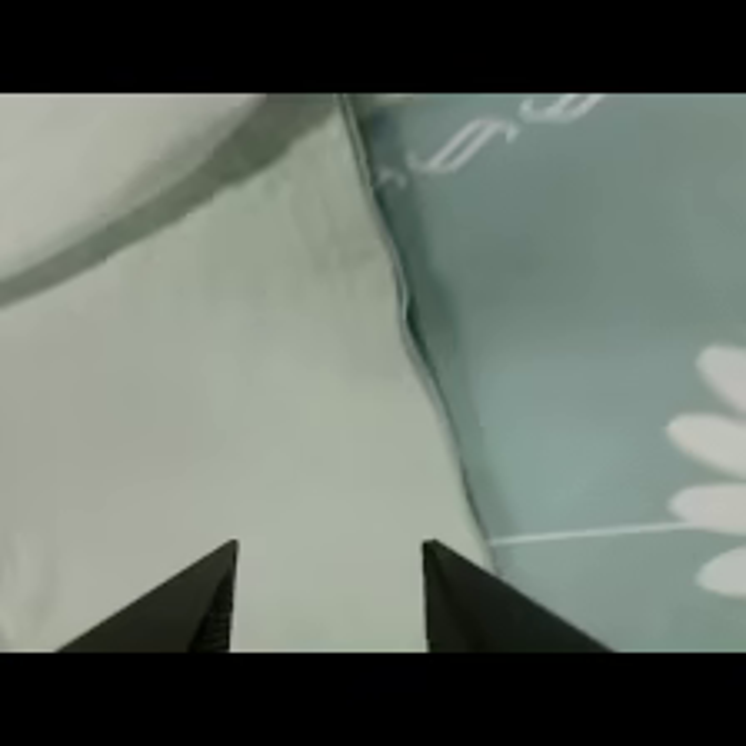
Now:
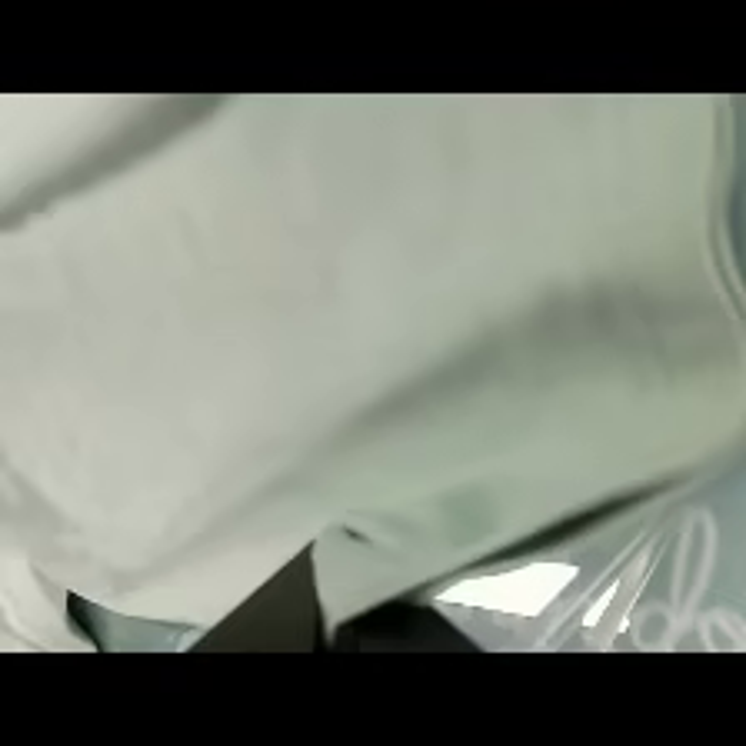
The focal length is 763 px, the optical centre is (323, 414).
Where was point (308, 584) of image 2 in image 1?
on the gripper
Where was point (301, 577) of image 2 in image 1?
on the gripper
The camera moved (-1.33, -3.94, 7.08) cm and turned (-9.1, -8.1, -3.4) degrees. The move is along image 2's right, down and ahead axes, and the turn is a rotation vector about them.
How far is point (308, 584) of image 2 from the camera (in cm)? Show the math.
Same point in image 1: it moves with the camera, so can't triangulate
Depth by eye ≈ 16.4 cm
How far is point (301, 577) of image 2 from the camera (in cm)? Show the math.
Same point in image 1: it moves with the camera, so can't triangulate
Depth by eye ≈ 16.7 cm
